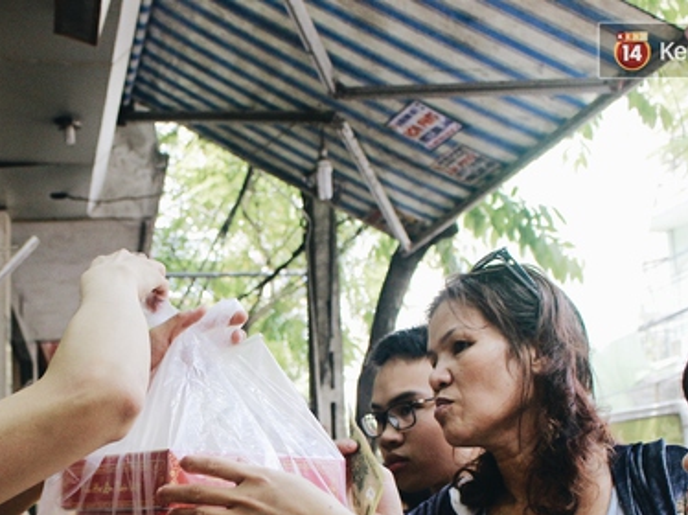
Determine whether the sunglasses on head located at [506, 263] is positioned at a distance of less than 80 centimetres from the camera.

No

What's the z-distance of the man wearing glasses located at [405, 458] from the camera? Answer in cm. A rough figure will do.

Around 198 centimetres.

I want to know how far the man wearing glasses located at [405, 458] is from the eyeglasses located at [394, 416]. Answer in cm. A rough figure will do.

About 8 centimetres apart.

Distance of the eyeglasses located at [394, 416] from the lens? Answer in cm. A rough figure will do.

Roughly 197 centimetres from the viewpoint.

